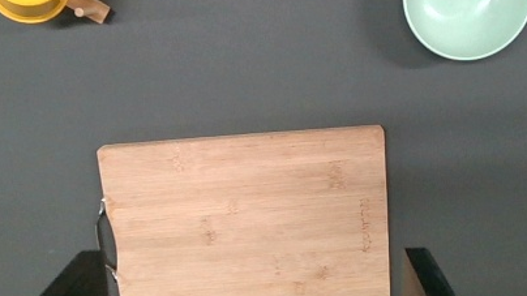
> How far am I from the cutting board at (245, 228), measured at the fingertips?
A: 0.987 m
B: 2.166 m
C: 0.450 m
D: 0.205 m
C
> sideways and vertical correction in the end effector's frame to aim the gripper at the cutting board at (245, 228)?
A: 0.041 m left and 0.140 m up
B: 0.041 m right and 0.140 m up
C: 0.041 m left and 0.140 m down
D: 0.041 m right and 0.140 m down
C
